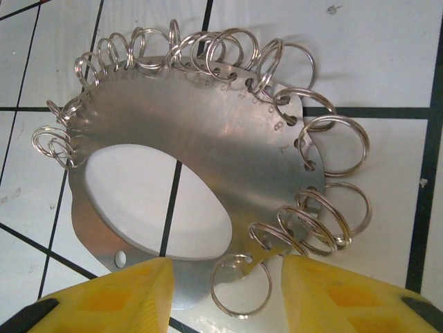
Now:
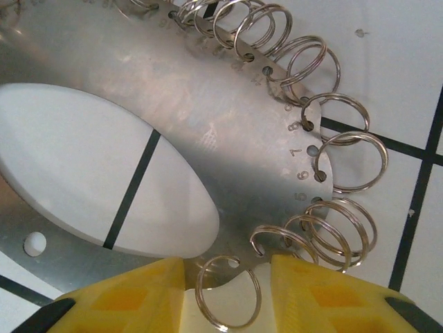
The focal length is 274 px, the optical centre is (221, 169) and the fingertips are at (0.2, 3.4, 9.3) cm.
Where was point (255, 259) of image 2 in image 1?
[265, 254]
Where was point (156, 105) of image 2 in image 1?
[175, 139]
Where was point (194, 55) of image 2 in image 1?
[193, 90]
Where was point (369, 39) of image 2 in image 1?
[342, 12]
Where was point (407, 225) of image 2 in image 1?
[420, 198]
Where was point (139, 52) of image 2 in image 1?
[158, 101]
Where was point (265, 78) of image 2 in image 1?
[248, 90]
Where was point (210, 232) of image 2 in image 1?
[226, 234]
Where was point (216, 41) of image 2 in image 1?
[207, 72]
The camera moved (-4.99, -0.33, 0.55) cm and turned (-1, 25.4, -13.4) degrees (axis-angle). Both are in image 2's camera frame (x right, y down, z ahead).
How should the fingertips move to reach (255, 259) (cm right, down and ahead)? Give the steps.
Same point in image 1: (265, 254)
Lens distortion: small
Corrected for the turn = (265, 254) rotated by (1, -25.4, 13.4) degrees = (120, 246)
Shift in x = 120 - 255 = -135 px
Pixels from centre = 120 - 221 = -101 px
Depth = (focal length · move right - pixels from centre · move ahead) / shift = (274 · (-4.99) - (-101) · 0.55) / (-135) = (-1367.26 - (-55.55)) / (-135) = -1311.71 / (-135) = 9.7 cm
Right of the camera = (x - centre x) · depth / focal length = (255 - 221) · 9.7 / 274 = 1.2 cm
Down from the camera = (y - centre y) · depth / focal length = (259 - 169) · 9.7 / 274 = 3.2 cm
Offset = (right, down, depth) - fingertips = (1.2, 3.2, 9.7) - (0.2, 3.4, 9.3) = (1.0, -0.2, 0.4) cm
If I closed now, would that point be between the fingertips? yes
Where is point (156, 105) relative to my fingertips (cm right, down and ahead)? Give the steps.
Same point in image 1: (175, 139)
Lens distortion: small
Corrected for the turn = (175, 139) rotated by (1, -25.4, 13.4) degrees = (42, 100)
Shift in x = 42 - 156 = -114 px
Pixels from centre = 42 - 221 = -179 px
Depth = (focal length · move right - pixels from centre · move ahead) / shift = (274 · (-4.99) - (-179) · 0.55) / (-114) = (-1367.26 - (-98.45)) / (-114) = -1268.81 / (-114) = 11.1 cm
Right of the camera = (x - centre x) · depth / focal length = (156 - 221) · 11.1 / 274 = -2.6 cm
Down from the camera = (y - centre y) · depth / focal length = (105 - 169) · 11.1 / 274 = -2.6 cm
Offset = (right, down, depth) - fingertips = (-2.6, -2.6, 11.1) - (0.2, 3.4, 9.3) = (-2.8, -6.0, 1.8) cm
If I closed now, would that point be between the fingertips? no
